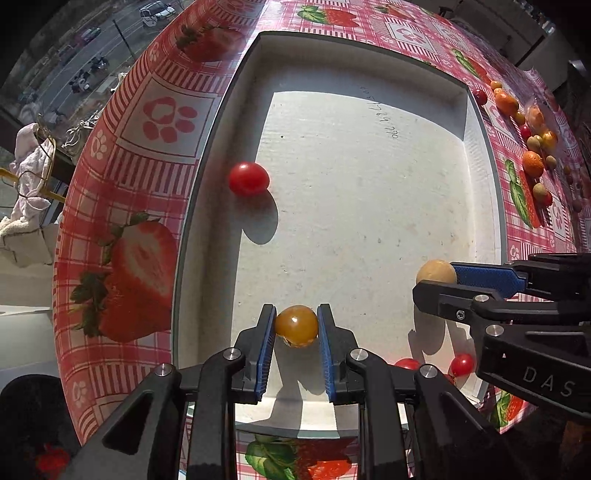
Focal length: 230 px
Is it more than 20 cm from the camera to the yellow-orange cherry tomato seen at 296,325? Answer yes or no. no
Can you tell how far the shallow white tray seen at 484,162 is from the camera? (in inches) I'd say 5.3 in.
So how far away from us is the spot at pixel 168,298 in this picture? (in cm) It's about 13.0 cm away.
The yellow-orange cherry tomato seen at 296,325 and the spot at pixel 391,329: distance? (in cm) They're about 6.9 cm apart.
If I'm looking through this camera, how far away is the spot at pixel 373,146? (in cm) About 14.9 cm.
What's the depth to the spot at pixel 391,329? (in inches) About 5.3 in from the camera.
